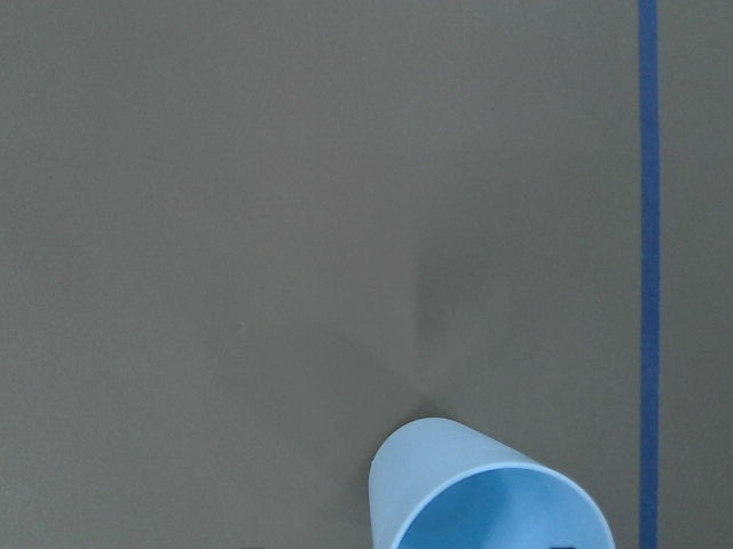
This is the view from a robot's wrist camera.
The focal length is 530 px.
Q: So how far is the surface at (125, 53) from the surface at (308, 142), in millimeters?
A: about 82 millimeters
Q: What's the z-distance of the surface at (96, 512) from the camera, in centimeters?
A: about 22.6 centimeters
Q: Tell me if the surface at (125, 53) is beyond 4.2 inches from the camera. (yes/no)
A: yes
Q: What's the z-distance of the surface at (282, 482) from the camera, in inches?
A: about 9.4 inches
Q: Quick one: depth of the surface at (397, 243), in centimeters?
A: about 24.1 centimeters
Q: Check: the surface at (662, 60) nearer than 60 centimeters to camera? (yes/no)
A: yes
